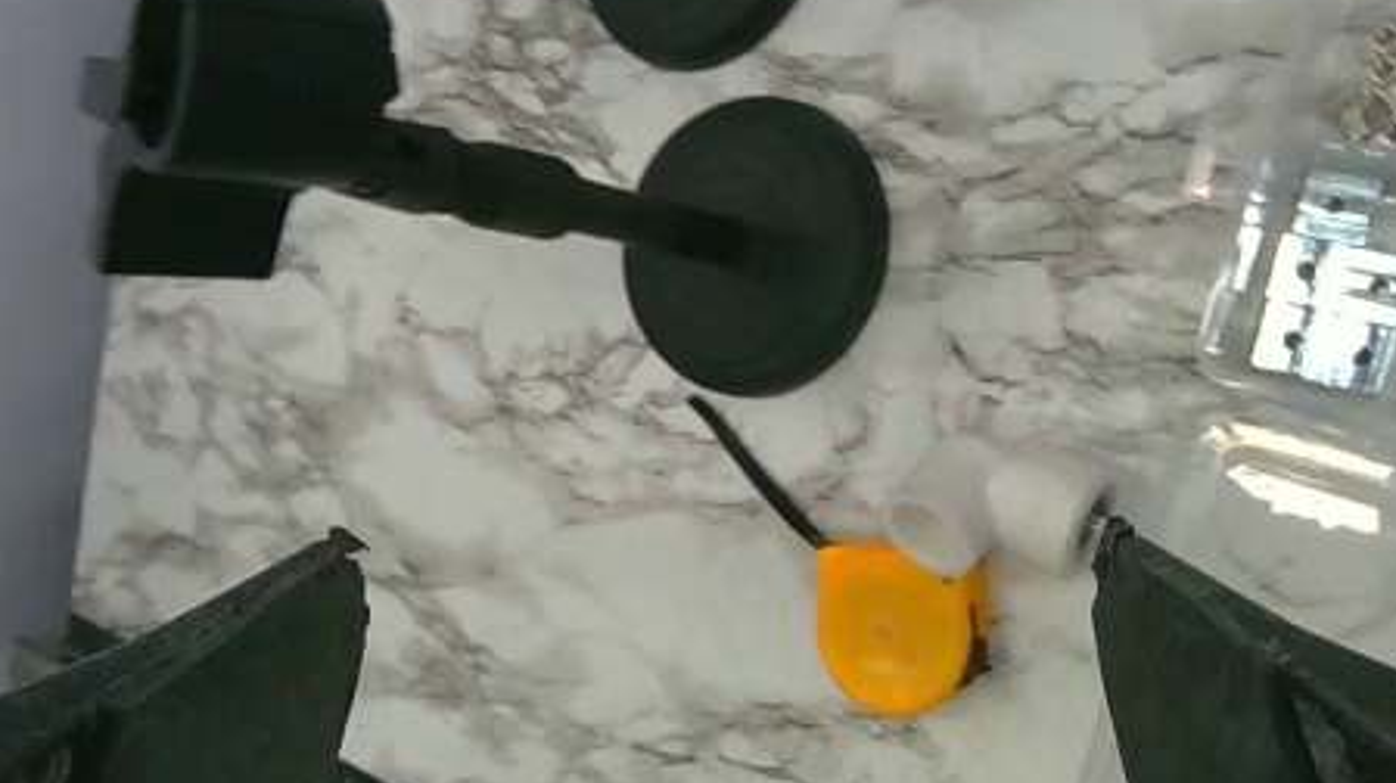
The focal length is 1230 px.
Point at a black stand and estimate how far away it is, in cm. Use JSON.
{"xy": [247, 97], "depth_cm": 23.1}
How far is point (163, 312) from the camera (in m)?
0.664
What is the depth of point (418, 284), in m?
0.553
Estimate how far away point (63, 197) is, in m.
0.703
